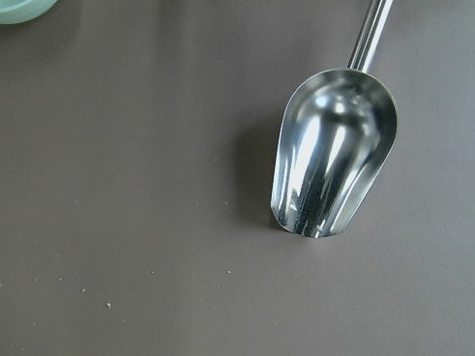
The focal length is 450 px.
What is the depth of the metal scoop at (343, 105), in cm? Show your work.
Real span ≈ 8.8 cm
Edges: (291, 95), (396, 116)
Apparent span = √((396 - 291)² + (116 - 95)²) = 107 px
Depth = focal length · real span / apparent span = 450 · 8.8 / 107 = 37.0 cm
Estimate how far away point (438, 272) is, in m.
0.400
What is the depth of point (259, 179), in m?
0.416
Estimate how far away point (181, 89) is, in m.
0.429
